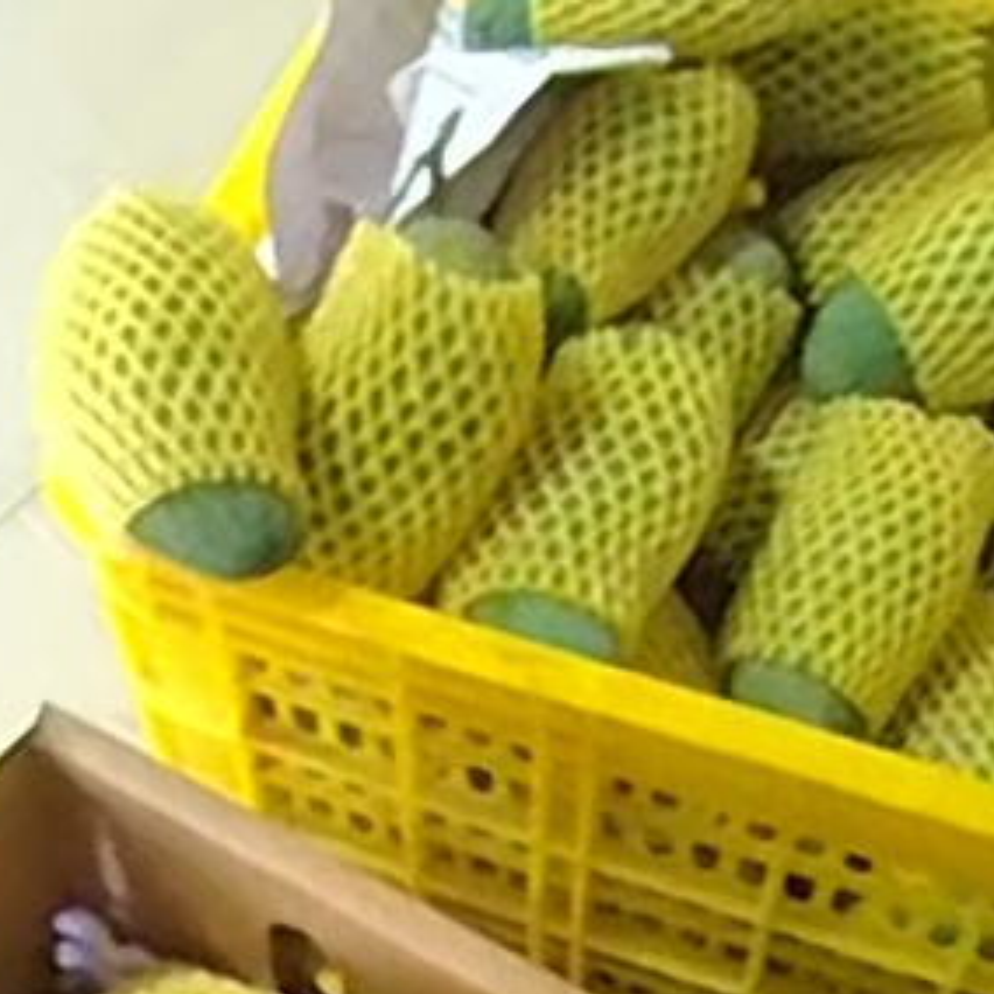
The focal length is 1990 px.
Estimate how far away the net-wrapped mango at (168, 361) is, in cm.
61.6
